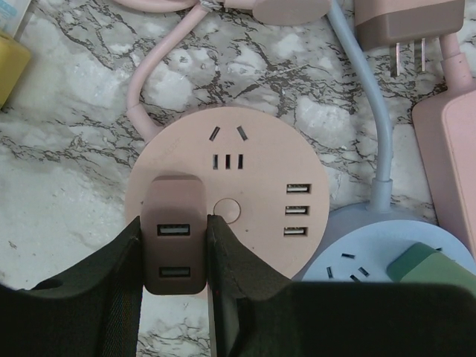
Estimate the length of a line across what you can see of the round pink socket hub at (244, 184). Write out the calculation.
Real size ~ 10.0 cm
Endpoints: (144, 149), (328, 213)
Size in pixels = sqrt((328 - 144)**2 + (213 - 149)**2) = 195 px
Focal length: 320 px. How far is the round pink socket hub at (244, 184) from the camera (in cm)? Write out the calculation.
Depth = focal length * real size / size in pixels = 320 * 10.0 / 195 = 16.4 cm
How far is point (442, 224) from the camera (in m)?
0.191
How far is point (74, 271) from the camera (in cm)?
8.4
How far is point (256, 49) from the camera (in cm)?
17.2
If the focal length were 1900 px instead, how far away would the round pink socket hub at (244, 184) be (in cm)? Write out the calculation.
Depth = focal length * real size / size in pixels = 1900 * 10.0 / 195 = 97.4 cm
